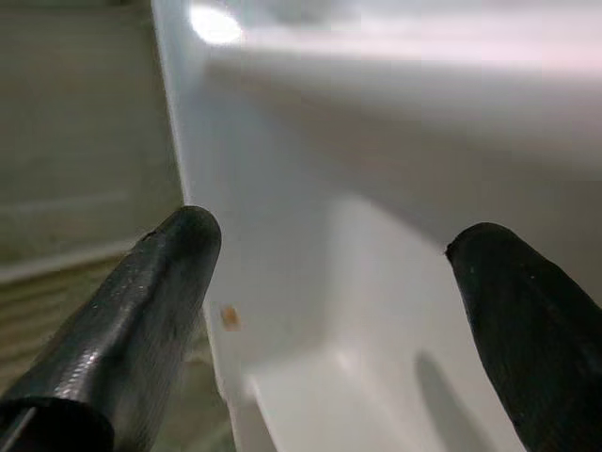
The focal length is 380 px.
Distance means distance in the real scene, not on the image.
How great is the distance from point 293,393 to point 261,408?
0.068 ft

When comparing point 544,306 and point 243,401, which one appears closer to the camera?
point 544,306

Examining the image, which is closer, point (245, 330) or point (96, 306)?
point (96, 306)

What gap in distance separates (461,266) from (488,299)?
0.013 m

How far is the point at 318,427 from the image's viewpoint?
0.214 m

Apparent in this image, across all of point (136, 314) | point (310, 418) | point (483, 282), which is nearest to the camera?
point (136, 314)

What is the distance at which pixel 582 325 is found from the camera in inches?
2.38

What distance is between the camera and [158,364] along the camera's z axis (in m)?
0.065

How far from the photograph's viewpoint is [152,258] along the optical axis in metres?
0.070

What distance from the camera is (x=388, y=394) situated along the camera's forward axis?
0.217 metres

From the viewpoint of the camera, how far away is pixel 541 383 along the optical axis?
6.6cm

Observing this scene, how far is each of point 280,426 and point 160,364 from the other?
0.177 meters

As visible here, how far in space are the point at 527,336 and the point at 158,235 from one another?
7.4 centimetres

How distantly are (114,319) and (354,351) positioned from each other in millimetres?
199

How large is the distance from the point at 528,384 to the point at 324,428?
6.69 inches

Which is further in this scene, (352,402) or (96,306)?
(352,402)

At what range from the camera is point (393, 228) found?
16.8 cm

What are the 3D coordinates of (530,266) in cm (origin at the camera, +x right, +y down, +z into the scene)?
(4.5, 0.8, 7.4)

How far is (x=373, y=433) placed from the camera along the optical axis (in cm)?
20.7

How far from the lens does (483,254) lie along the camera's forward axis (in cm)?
8.6

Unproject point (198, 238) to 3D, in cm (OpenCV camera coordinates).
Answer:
(-2.2, 0.3, 8.5)

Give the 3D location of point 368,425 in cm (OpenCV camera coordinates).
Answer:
(3.8, 11.2, 21.1)

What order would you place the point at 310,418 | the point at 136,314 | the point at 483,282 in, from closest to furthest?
the point at 136,314
the point at 483,282
the point at 310,418
